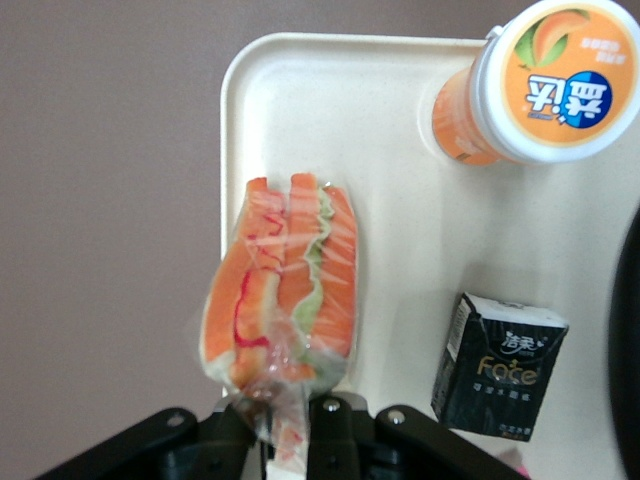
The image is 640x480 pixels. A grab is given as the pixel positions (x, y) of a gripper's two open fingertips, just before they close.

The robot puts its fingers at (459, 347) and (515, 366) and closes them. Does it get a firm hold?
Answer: No

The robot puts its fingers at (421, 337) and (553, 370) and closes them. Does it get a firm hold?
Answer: Yes

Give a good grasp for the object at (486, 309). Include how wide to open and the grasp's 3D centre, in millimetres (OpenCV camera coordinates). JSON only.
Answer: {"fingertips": [[416, 333], [557, 380]], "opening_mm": 88, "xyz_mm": [95, 68, 224]}

